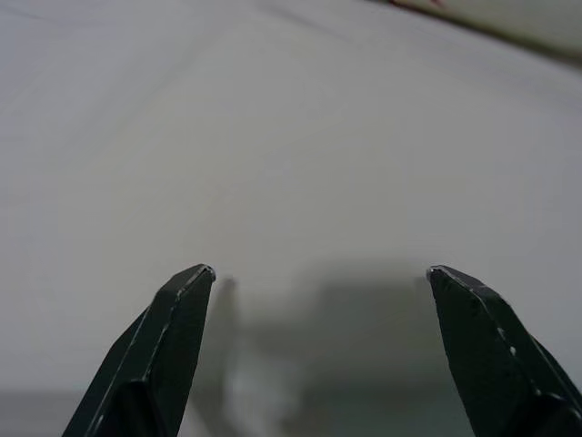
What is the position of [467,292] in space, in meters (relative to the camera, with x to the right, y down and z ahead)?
(0.042, 0.018, 0.088)

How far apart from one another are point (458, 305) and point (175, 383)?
69 mm

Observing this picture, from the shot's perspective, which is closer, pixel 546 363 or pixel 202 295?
pixel 546 363

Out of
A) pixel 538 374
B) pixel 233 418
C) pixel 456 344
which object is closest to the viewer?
pixel 538 374

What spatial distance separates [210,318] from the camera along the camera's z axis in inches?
4.77

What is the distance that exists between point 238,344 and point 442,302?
0.06 meters

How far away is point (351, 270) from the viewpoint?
12.3cm

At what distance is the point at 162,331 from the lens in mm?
75

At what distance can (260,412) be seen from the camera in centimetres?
11.2

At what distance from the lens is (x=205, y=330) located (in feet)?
0.39

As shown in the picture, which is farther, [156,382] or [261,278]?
[261,278]

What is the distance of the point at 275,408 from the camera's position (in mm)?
112

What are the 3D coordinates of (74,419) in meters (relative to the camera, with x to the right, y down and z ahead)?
(-0.036, 0.033, 0.061)

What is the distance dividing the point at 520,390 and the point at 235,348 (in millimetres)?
80

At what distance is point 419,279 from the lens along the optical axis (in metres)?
0.12

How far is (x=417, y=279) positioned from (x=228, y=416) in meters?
0.07

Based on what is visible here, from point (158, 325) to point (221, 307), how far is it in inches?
1.86

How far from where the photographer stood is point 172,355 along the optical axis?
7.6 centimetres

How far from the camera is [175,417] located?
0.08 metres

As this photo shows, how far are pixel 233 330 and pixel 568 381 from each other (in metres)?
0.09

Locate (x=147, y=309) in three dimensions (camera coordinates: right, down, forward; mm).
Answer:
(-32, 20, 80)

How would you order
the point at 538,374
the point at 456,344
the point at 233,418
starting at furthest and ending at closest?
the point at 233,418 → the point at 456,344 → the point at 538,374
